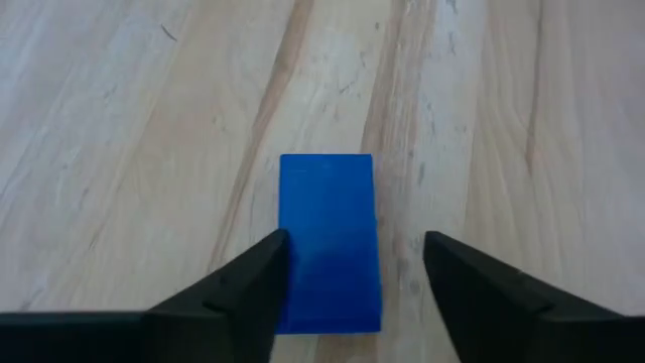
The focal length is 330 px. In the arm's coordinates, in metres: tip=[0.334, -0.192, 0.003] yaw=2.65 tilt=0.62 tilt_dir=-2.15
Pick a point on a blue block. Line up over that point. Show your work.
Blue block: at (330, 242)
Spot straight below the gripper: (355, 241)
Offset right in the picture ≈ -0.008 m
Offset up in the picture ≈ -0.001 m
Picture right, in the arm's axes = (cos(yaw), sin(yaw)) = (cos(2.65), sin(2.65)) = (-0.882, 0.472)
Picture up, in the arm's axes = (-sin(yaw), cos(yaw)) = (-0.472, -0.882)
Move = offset right * picture right + offset up * picture up = -0.008 * (-0.882, 0.472) + (-0.001) * (-0.472, -0.882) = (0.008, -0.003) m
Goal = tip + move = (0.334, -0.192) + (0.008, -0.003) = (0.342, -0.195) m
Length of the move = sqrt(0.008^2 + (-0.003)^2) = 0.009 m
Lined up already (within 0.02 m)? 0.009 < 0.02, so yes
